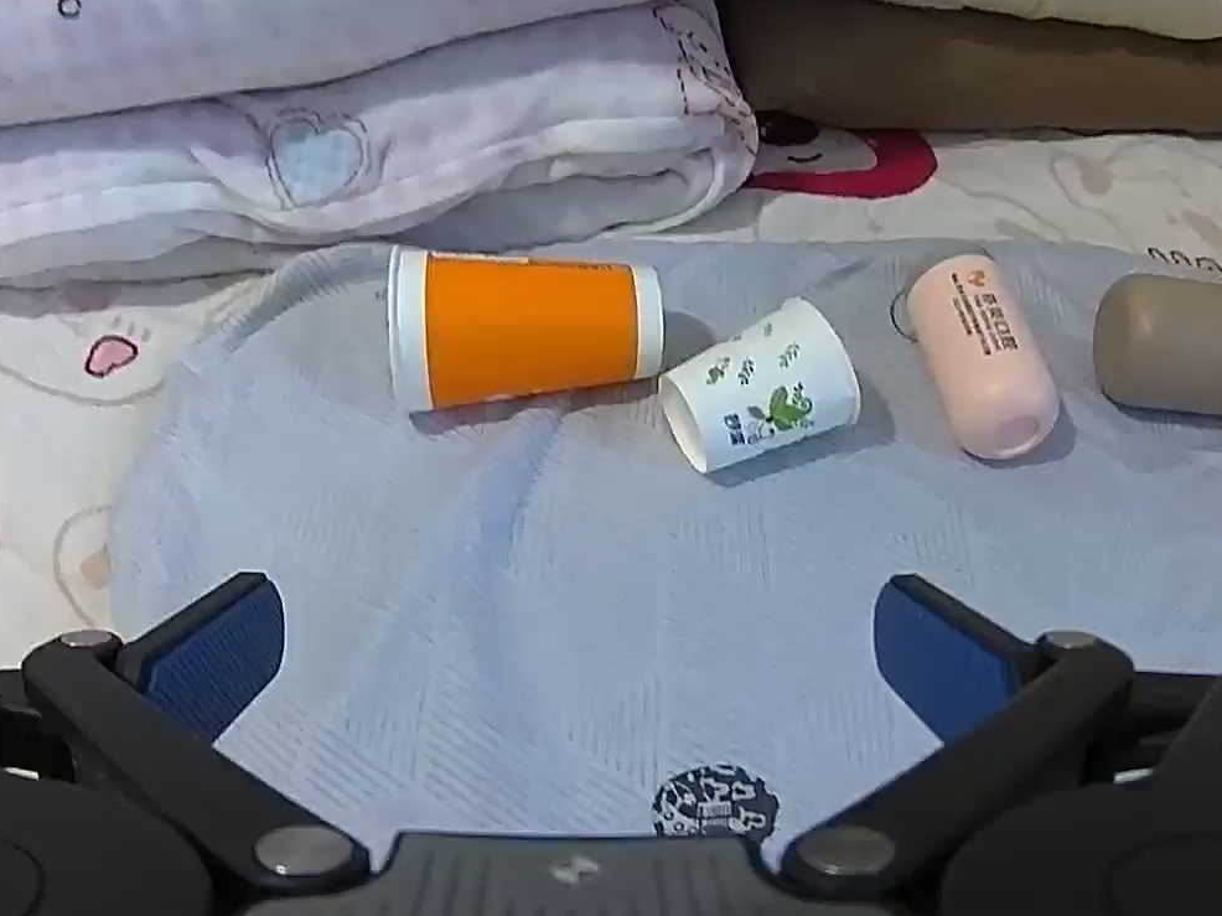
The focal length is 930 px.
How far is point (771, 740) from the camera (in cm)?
35.7
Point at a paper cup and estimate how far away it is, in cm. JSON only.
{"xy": [775, 387], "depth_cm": 42.2}
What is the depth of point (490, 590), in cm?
41.3
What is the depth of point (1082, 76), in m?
0.63
